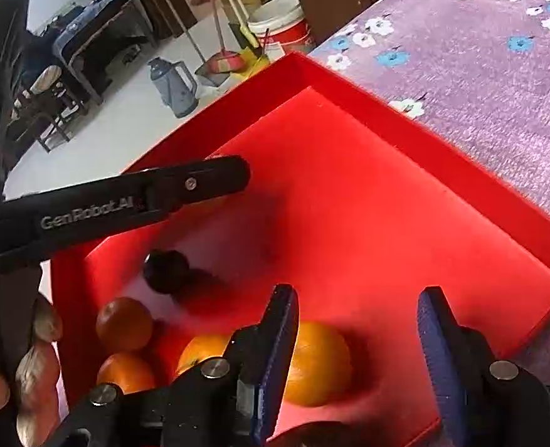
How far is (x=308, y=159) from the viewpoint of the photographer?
23.6 cm

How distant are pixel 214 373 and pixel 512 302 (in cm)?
12.5

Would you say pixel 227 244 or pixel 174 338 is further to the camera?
pixel 227 244

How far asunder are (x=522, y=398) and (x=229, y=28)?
7.750 ft

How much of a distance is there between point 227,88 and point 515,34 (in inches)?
79.40

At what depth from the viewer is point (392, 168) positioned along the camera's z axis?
0.204m

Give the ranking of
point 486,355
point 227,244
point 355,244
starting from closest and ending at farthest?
1. point 486,355
2. point 355,244
3. point 227,244

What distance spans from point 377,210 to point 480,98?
0.356ft

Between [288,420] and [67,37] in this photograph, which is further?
[67,37]

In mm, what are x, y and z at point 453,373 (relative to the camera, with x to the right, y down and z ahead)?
(38, 35, 75)

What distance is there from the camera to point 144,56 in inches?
133.77

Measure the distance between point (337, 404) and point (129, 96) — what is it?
3.162 metres

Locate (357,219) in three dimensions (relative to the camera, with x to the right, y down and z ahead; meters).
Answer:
(0.043, -0.002, 0.196)

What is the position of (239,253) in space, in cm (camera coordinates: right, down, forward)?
(-2.0, 1.7, 21.8)

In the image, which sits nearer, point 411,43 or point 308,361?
point 308,361

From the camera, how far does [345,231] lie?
0.643 ft

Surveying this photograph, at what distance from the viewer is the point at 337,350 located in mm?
140

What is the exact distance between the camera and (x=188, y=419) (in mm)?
69

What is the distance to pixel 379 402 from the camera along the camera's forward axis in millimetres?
143

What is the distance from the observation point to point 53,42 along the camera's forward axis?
9.169 feet

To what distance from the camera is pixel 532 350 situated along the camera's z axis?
0.125 meters

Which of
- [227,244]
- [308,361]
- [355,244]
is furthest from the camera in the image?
[227,244]

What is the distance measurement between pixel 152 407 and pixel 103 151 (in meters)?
2.721
